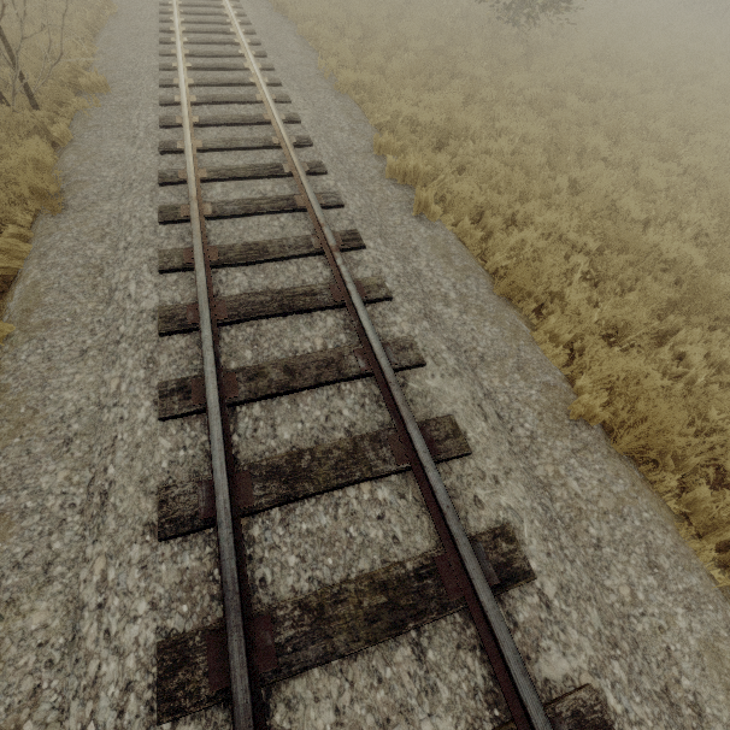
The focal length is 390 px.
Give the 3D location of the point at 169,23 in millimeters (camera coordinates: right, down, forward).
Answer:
(-5458, -9515, 10540)

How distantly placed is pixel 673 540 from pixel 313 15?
17.3 m

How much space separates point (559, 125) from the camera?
873cm

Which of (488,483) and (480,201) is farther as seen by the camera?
(480,201)

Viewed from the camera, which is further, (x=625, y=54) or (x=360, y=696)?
(x=625, y=54)

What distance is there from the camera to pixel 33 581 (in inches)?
104

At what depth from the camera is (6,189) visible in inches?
227

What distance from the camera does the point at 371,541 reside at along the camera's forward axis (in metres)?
2.87

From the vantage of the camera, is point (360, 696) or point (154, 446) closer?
point (360, 696)

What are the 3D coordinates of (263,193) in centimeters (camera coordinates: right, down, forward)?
(-150, -253, 563)

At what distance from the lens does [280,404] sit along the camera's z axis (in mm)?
3499

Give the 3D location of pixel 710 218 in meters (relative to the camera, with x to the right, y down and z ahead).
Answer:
(5.95, -2.53, 6.70)

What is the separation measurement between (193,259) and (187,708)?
4062 mm

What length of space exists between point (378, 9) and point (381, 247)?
49.3ft

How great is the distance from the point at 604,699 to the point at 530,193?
696cm

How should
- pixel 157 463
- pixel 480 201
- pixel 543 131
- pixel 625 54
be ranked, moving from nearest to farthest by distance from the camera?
pixel 157 463, pixel 480 201, pixel 543 131, pixel 625 54

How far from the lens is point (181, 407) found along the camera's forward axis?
3.32 m

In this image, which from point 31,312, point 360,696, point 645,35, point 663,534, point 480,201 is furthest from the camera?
point 645,35

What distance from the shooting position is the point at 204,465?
3088 mm

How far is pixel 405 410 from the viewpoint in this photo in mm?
3309

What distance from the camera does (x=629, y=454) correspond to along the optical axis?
3.84 m

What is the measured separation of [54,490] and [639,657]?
4.44 m

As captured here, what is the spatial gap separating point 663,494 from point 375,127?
27.8 ft
